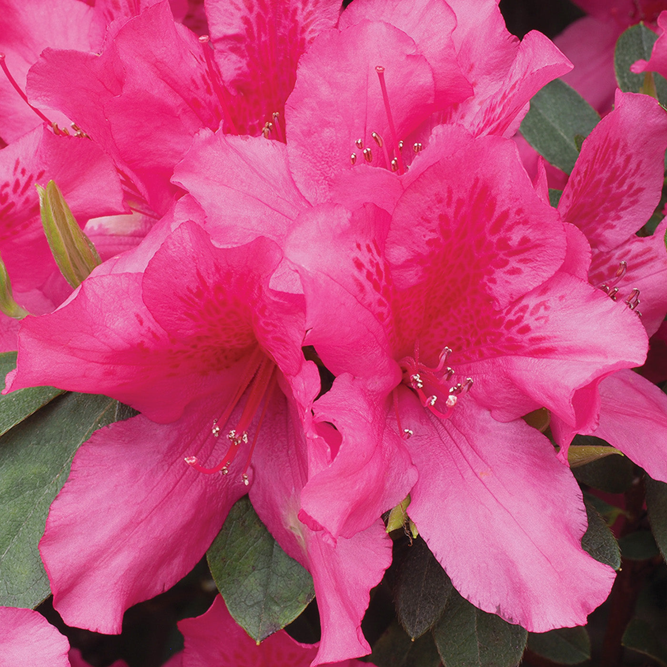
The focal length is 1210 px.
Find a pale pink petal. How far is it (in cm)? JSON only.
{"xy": [318, 548], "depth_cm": 19.2}
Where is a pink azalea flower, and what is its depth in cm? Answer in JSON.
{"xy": [498, 344], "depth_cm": 19.3}
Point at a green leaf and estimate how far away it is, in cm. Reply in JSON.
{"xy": [257, 574], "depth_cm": 20.5}
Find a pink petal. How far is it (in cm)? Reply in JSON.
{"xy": [502, 516], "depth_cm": 18.3}
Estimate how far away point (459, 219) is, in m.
0.18
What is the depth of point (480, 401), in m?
0.20
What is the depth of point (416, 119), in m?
0.20
